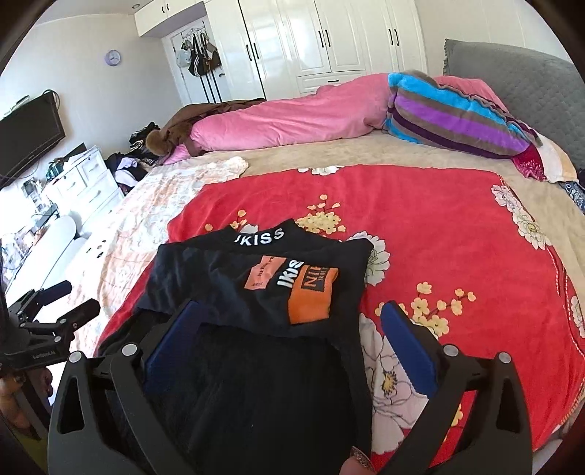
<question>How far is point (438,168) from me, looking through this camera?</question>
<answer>around 498 mm</answer>
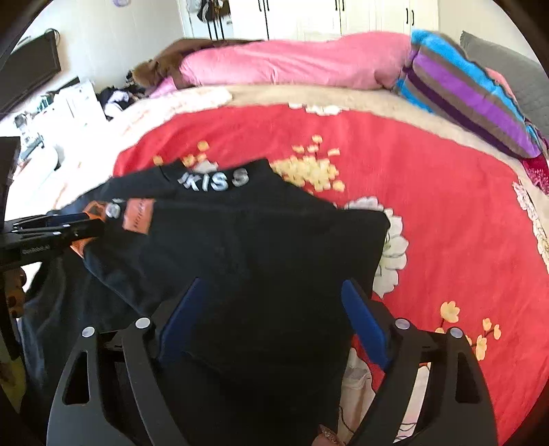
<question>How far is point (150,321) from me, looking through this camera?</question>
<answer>around 69 mm</answer>
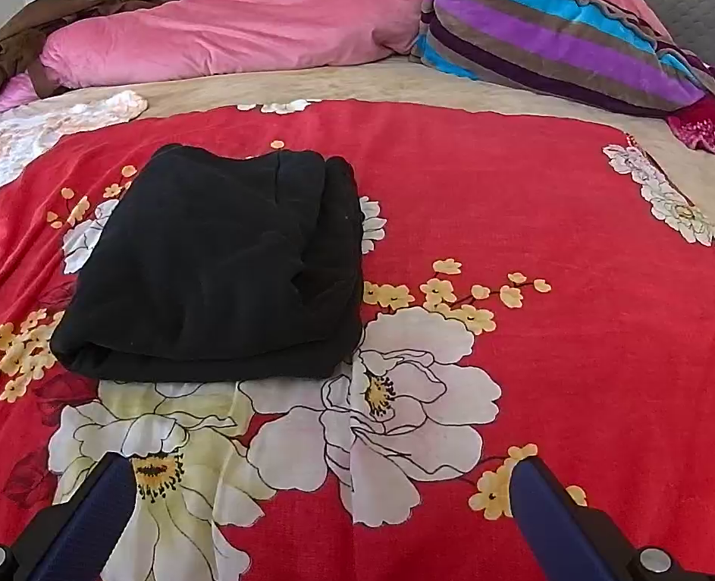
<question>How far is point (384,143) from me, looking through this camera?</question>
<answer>around 520 mm</answer>
